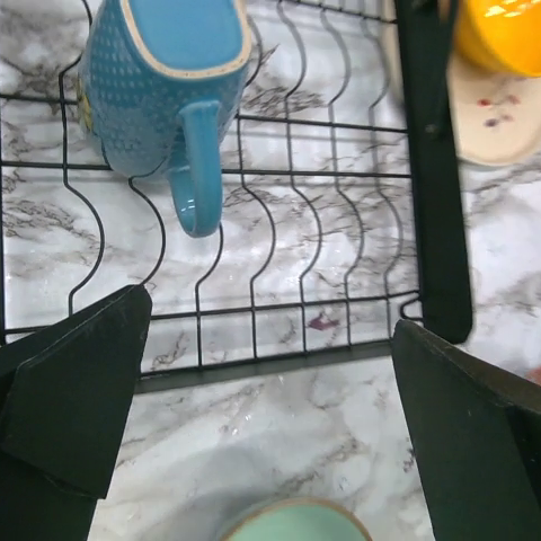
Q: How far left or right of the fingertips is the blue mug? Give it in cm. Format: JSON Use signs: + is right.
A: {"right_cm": -3.9}
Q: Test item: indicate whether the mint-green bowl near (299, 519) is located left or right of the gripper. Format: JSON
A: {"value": "right"}
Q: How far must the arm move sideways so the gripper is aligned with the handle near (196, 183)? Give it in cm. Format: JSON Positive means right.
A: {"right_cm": -3.3}
